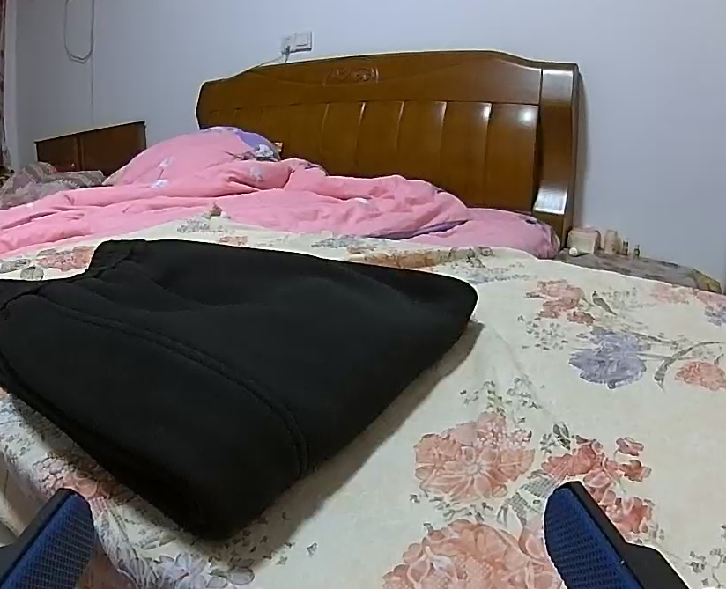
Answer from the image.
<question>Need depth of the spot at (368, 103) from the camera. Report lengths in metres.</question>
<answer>2.13 m</answer>
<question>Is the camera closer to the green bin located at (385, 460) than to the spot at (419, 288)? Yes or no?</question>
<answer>Not visible</answer>
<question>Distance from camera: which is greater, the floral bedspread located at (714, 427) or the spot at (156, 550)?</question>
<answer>The floral bedspread located at (714, 427)</answer>
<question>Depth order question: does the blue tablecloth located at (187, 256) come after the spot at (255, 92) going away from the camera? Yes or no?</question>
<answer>Not in frame</answer>
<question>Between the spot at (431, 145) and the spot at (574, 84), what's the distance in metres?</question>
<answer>0.59 m</answer>
